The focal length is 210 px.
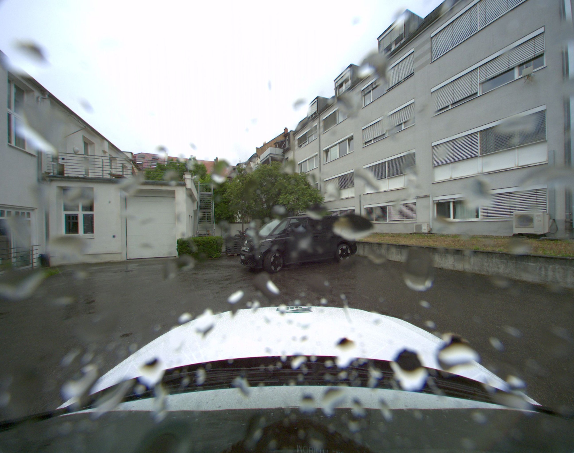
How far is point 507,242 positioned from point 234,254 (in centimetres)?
1094

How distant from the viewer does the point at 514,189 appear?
9261mm

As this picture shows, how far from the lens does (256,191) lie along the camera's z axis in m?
20.2

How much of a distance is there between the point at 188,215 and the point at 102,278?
508cm

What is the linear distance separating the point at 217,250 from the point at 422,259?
8.78 meters

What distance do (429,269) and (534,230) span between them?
549 cm

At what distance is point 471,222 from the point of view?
35.1ft

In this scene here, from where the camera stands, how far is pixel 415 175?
43.9ft

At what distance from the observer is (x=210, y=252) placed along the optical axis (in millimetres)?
10347

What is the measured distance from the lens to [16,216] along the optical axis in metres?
8.46

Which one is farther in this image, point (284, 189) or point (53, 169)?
point (284, 189)

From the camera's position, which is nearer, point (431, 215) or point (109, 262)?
point (109, 262)

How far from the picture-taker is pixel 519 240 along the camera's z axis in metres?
8.09

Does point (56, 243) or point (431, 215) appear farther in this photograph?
point (431, 215)

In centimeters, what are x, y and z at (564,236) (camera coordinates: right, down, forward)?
(1002, 39, 786)

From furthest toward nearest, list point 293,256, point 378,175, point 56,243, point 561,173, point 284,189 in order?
1. point 284,189
2. point 378,175
3. point 56,243
4. point 561,173
5. point 293,256

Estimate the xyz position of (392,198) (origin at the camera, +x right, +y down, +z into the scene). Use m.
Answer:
(6.90, -1.79, 14.63)

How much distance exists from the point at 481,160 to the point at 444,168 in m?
1.62

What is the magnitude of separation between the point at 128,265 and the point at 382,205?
633 inches

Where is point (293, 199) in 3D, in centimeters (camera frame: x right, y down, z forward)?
(27, -256, 2188)

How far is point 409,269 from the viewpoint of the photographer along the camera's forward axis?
689 centimetres

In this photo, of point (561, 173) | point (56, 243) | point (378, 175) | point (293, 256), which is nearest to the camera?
point (293, 256)

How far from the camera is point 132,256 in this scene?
1146 centimetres
